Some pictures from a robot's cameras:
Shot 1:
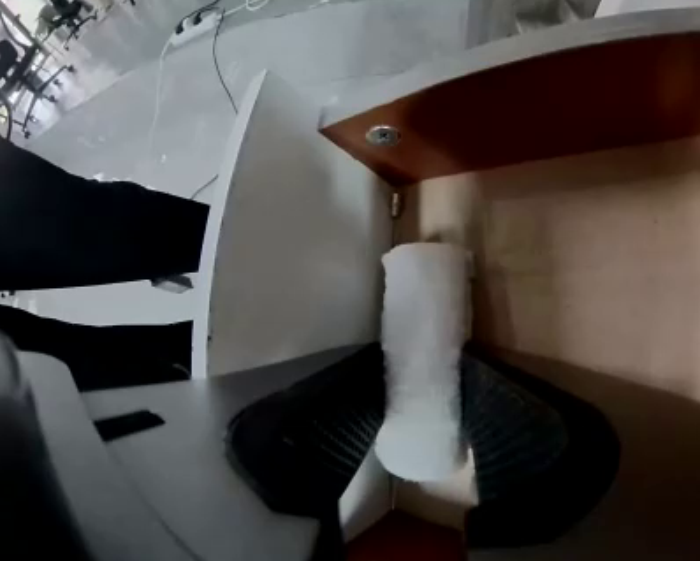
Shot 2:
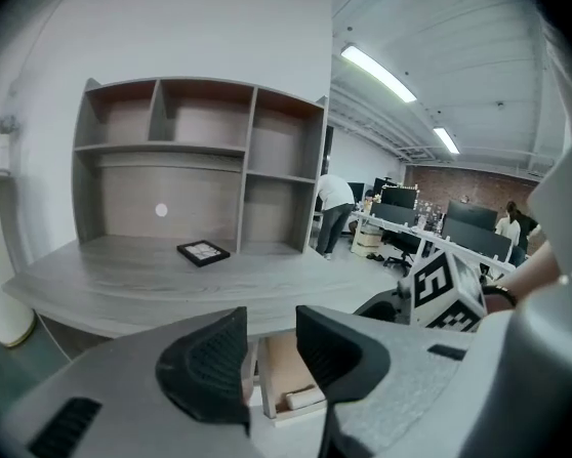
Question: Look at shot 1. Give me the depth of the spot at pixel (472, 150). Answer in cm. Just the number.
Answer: 8.8

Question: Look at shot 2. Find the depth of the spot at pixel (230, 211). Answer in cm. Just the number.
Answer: 59.4

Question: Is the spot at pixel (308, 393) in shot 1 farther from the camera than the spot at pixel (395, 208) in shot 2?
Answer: No.

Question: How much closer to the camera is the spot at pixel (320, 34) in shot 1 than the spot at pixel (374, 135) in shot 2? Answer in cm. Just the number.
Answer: 279.6

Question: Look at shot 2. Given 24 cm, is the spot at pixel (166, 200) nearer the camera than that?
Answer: No.

